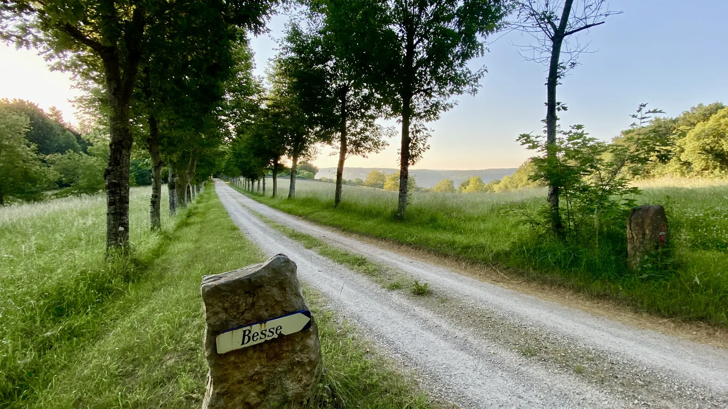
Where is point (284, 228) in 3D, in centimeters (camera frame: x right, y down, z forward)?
(-347, 104, 1119)

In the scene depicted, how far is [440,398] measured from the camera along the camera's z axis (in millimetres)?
2348

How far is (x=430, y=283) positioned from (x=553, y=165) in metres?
3.91

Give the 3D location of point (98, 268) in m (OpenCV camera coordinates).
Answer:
(-4.99, 1.21, 4.79)

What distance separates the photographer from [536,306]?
418cm

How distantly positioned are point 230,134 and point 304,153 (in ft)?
27.0

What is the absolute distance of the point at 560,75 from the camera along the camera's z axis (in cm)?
637

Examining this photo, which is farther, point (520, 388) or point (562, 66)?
point (562, 66)

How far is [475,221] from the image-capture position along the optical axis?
29.7 feet

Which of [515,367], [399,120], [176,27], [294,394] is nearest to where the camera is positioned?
[294,394]

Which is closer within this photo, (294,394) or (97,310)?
(294,394)

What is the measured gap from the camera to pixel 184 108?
20.6 feet

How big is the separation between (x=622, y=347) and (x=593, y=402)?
1336 millimetres

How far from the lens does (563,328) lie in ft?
11.5

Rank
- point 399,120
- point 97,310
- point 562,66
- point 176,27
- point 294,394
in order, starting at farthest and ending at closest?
point 399,120 → point 562,66 → point 176,27 → point 97,310 → point 294,394

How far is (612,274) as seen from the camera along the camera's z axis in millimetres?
4684

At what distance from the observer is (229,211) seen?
17.1 meters

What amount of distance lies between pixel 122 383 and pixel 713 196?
589 inches

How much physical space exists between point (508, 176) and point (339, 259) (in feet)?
244

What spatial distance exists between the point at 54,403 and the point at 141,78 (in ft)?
26.4

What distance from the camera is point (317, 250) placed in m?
7.73

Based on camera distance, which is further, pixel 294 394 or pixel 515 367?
pixel 515 367

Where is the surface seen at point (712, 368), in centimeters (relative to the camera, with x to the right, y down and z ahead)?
(370, 175, 271)
